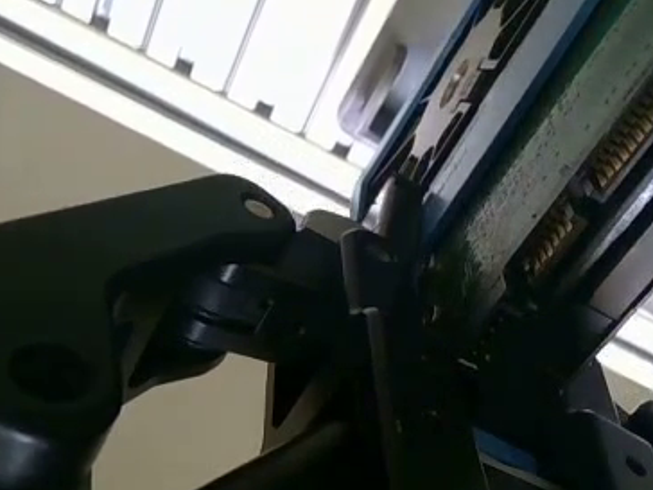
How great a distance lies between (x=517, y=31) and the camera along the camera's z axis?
0.142m

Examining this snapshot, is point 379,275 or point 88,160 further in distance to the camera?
point 88,160

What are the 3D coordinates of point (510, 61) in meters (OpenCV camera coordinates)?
(0.036, -0.036, 0.137)

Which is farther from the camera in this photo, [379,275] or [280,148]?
[280,148]

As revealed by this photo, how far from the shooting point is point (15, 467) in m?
0.066

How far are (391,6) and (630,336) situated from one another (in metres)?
0.212

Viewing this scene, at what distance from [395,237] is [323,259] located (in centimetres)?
2.1

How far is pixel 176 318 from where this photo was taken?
0.347 feet

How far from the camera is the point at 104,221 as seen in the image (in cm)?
9.6

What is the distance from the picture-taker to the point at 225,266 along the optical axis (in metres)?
0.106

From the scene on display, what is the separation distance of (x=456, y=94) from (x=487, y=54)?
0.012m

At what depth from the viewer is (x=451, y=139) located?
0.494 feet

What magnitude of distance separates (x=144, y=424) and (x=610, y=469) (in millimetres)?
1697

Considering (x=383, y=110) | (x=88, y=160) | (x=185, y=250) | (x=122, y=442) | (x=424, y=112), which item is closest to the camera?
(x=185, y=250)

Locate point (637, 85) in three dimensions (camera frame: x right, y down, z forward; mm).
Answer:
(44, -23, 96)

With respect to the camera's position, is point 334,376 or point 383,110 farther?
point 383,110

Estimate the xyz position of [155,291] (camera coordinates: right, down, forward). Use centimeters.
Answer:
(-2.2, 0.6, 9.7)

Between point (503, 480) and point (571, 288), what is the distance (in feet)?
0.107

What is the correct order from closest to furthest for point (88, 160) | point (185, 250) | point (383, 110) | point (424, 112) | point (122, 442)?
point (185, 250) → point (424, 112) → point (383, 110) → point (88, 160) → point (122, 442)

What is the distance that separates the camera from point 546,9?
130 millimetres

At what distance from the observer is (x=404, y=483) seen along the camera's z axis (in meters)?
0.073

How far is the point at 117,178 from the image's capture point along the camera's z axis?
137.0 cm

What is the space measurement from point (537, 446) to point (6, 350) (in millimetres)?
74
